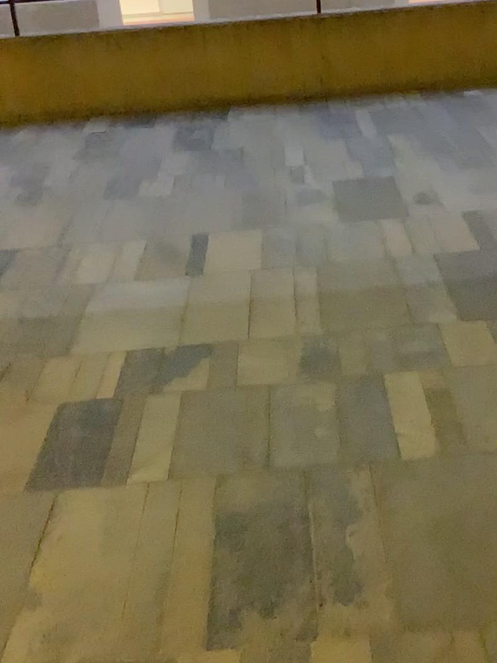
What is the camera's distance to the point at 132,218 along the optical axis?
4376 mm

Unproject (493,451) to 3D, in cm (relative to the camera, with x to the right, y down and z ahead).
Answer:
(60, 30, 245)

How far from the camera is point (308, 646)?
1904mm

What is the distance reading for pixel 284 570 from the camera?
83.4 inches

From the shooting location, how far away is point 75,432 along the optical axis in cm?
275

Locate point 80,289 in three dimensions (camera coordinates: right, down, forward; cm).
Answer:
(-61, -15, 370)

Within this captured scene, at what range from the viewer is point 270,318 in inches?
130

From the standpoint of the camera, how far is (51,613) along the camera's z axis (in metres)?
2.08

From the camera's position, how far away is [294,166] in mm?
4918

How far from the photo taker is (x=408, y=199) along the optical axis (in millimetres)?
4273

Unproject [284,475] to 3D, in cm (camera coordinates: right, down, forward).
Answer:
(9, 35, 245)

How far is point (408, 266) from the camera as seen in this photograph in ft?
11.8

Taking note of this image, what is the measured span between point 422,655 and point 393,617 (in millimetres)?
117
